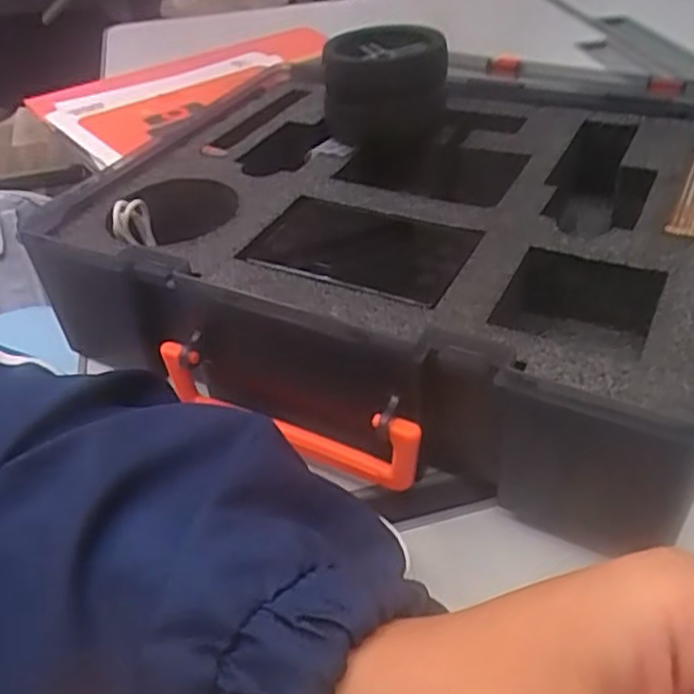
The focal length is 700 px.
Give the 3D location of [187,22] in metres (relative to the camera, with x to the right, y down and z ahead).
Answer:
(-0.196, -0.399, 0.857)

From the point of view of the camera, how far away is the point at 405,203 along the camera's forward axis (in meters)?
0.32

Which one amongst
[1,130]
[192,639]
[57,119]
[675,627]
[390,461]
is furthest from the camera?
[1,130]

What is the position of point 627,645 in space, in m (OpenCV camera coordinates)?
(0.051, 0.054, 0.127)

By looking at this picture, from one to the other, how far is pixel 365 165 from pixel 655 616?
28.9 centimetres

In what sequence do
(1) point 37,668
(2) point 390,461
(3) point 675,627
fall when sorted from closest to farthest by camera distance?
1. (3) point 675,627
2. (1) point 37,668
3. (2) point 390,461

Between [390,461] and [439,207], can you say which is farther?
[439,207]

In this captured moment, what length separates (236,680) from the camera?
149mm

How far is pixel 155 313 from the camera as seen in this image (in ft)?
1.03

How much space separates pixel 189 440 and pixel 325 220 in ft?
0.48

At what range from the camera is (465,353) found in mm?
234

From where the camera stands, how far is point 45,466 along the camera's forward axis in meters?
0.20

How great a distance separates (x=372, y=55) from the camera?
0.38m

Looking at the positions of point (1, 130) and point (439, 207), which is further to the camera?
point (1, 130)

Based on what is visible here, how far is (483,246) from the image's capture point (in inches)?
11.50

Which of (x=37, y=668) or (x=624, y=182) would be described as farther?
(x=624, y=182)

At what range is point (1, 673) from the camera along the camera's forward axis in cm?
17.9

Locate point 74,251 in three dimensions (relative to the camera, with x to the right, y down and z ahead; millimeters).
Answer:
(-119, -41, 304)

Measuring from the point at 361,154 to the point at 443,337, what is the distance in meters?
0.17

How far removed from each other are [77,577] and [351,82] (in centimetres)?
28.2

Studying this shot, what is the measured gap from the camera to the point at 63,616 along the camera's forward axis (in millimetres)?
184

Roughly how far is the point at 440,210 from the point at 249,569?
0.647ft

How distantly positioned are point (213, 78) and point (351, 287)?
443 millimetres
